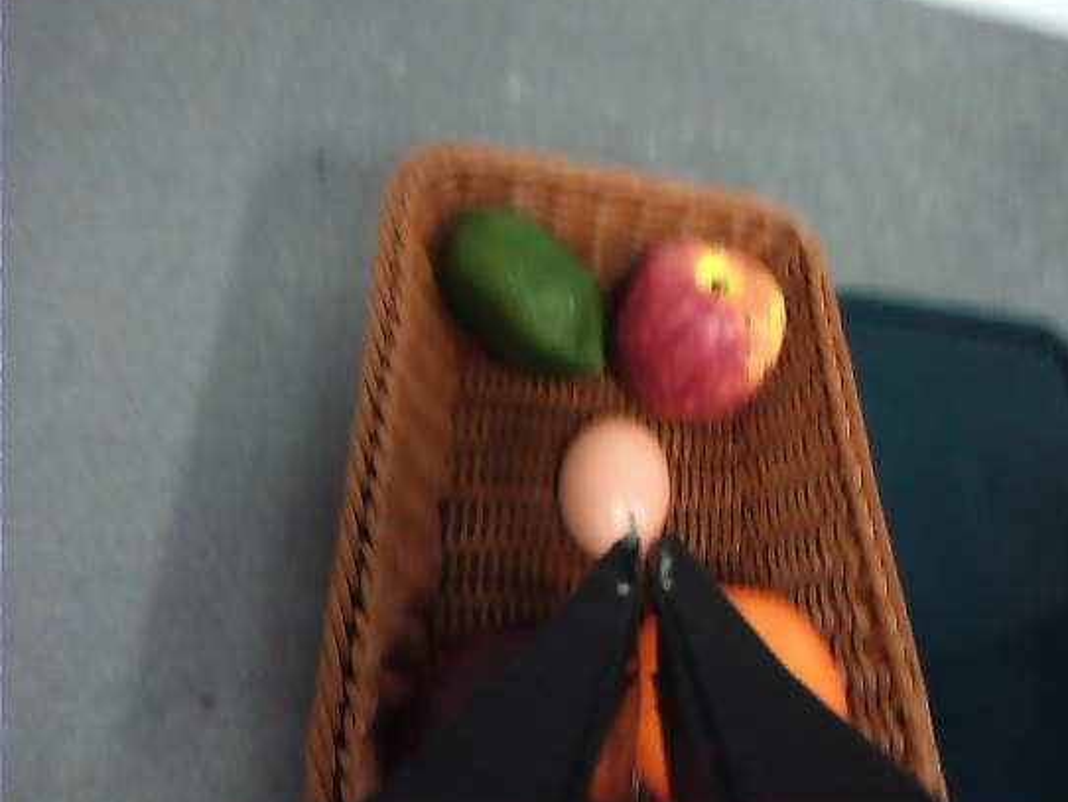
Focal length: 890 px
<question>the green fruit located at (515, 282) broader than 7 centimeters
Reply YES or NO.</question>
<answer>NO</answer>
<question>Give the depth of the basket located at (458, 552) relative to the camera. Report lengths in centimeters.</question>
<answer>It's 34.5 centimeters away.</answer>
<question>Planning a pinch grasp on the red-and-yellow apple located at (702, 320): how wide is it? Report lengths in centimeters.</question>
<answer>About 6.7 centimeters, judging by the image.</answer>
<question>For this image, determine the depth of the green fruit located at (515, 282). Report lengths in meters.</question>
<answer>Roughly 0.357 meters from the viewpoint.</answer>
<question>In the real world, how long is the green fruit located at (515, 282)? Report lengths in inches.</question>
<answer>Somewhere around 3.3 inches.</answer>
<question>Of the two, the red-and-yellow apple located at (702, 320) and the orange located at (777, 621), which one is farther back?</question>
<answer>The red-and-yellow apple, it's more distant.</answer>
